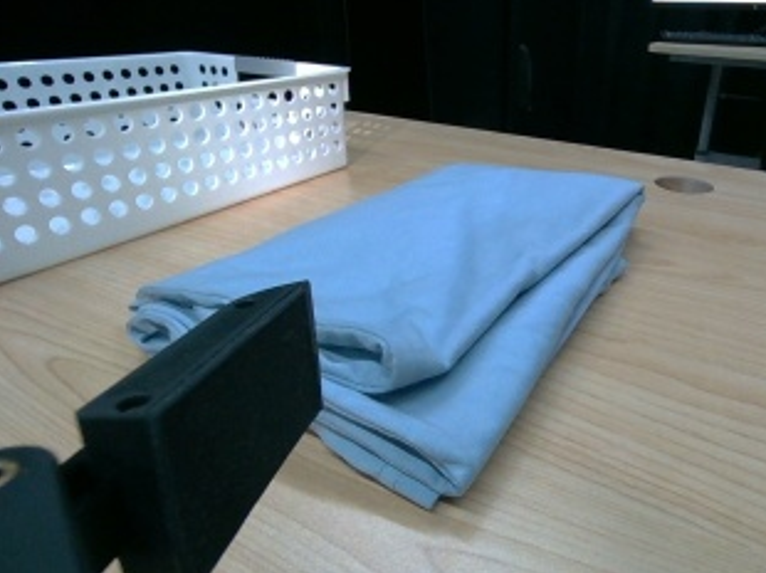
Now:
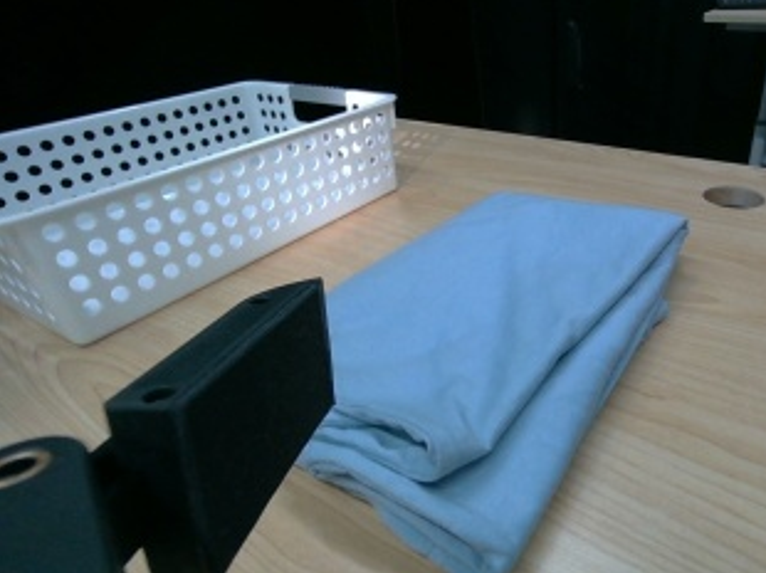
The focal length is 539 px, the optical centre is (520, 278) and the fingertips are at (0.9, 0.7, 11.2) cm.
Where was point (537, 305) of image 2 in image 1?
[496, 248]
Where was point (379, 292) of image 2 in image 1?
[328, 238]
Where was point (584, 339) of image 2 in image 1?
[546, 278]
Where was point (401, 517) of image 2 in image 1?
[348, 435]
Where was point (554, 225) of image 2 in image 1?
[512, 187]
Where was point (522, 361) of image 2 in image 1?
[482, 291]
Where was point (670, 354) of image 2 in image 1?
[630, 306]
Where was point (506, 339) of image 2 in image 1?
[464, 276]
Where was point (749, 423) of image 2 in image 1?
[711, 363]
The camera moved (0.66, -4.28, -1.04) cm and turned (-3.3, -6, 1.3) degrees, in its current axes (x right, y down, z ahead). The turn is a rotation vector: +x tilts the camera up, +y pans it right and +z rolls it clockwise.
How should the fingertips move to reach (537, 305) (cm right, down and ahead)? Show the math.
In image 1: (496, 248)
Lens distortion: small
Corrected for the turn = (496, 248) rotated by (3.3, 6, -1.3) degrees = (551, 217)
Shift in y = 217 - 305 = -88 px
Pixels from centre = 217 - 278 = -61 px
Depth = (focal length * move down - pixels from centre * move ahead) / shift = (539 * (-4.28) - (-61) * (-1.04)) / (-88) = (-2306.92 - 63.44) / (-88) = -2370.36 / (-88) = 26.9 cm
Right of the camera = (x - centre x) * depth / focal length = (537 - 520) * 26.9 / 539 = 0.8 cm
Down from the camera = (y - centre y) * depth / focal length = (305 - 278) * 26.9 / 539 = 1.3 cm
From the fingertips = (right, down, depth) - fingertips = (0.8, 1.3, 26.9) - (0.9, 0.7, 11.2) = (-0.1, 0.6, 15.7) cm
If I closed now, would that point be between the fingertips? no
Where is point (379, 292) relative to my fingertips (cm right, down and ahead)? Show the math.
In image 1: (328, 238)
Lens distortion: small
Corrected for the turn = (328, 238) rotated by (3.3, 6, -1.3) degrees = (387, 212)
Shift in y = 212 - 292 = -80 px
Pixels from centre = 212 - 278 = -66 px
Depth = (focal length * move down - pixels from centre * move ahead) / shift = (539 * (-4.28) - (-66) * (-1.04)) / (-80) = (-2306.92 - 68.64) / (-80) = -2375.56 / (-80) = 29.7 cm
Right of the camera = (x - centre x) * depth / focal length = (379 - 520) * 29.7 / 539 = -7.8 cm
Down from the camera = (y - centre y) * depth / focal length = (292 - 278) * 29.7 / 539 = 0.8 cm
From the fingertips = (right, down, depth) - fingertips = (-7.8, 0.8, 29.7) - (0.9, 0.7, 11.2) = (-8.7, 0.1, 18.5) cm
If I closed now, would that point be between the fingertips? no
